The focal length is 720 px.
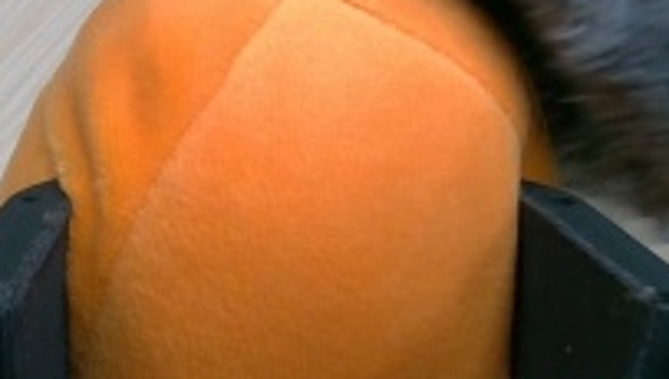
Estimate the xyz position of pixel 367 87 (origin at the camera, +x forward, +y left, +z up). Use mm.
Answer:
(83, -3, 12)

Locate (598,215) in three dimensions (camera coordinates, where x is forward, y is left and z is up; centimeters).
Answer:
(9.2, -3.1, -0.3)

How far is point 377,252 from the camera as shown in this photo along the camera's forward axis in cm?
8.1

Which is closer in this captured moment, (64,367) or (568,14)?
(64,367)

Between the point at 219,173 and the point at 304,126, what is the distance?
11mm

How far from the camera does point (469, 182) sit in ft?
0.28

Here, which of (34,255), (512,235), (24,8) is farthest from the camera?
(24,8)

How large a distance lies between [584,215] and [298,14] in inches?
1.65

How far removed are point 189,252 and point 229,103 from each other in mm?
17

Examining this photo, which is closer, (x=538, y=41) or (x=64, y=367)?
(x=64, y=367)

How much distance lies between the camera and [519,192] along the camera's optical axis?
3.73 inches

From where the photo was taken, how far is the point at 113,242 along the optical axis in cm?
7.8

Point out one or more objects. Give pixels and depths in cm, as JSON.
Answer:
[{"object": "smooth orange plush ball", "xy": [301, 262], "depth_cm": 7.9}]

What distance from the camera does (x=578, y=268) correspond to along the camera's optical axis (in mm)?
83

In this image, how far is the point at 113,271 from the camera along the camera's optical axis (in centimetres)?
7.8

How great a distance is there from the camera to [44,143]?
88mm

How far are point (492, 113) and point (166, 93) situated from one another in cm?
3.9

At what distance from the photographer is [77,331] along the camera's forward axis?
3.14 inches
